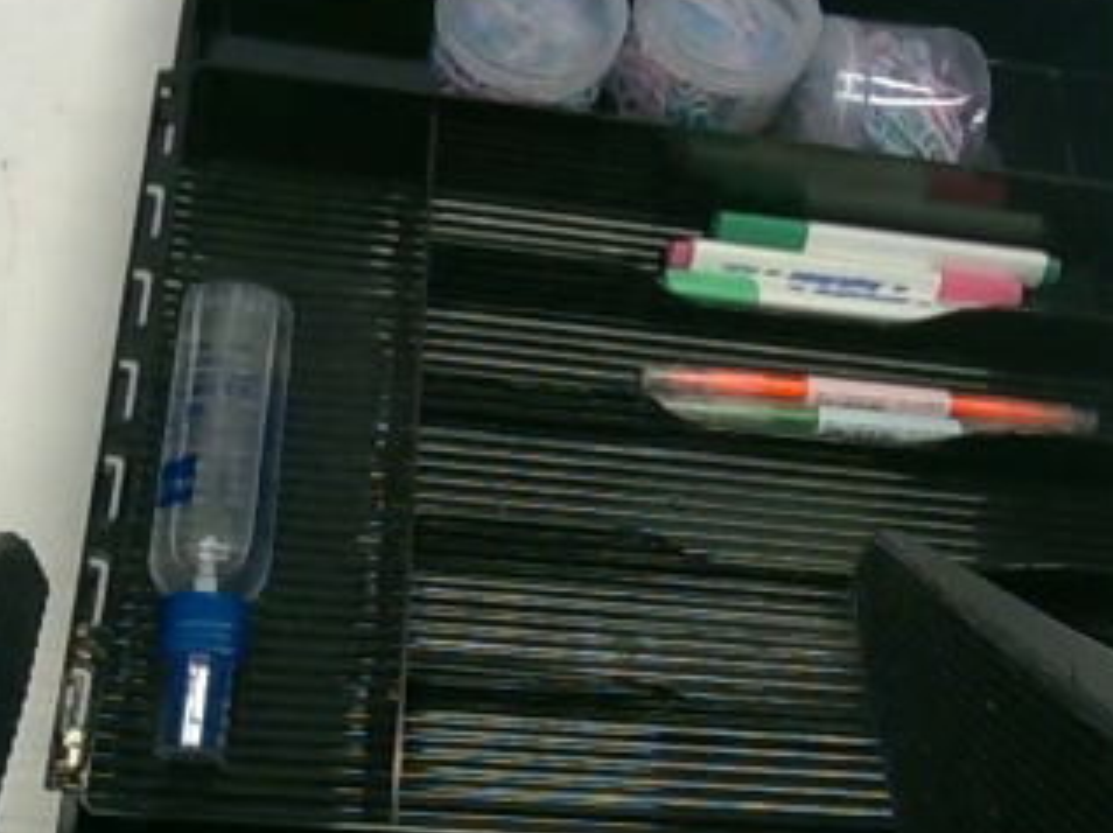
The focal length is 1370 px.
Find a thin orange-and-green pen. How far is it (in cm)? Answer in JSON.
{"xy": [873, 397], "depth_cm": 43.2}
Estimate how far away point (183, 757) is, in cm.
34.7
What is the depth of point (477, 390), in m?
0.416
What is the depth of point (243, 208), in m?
0.424
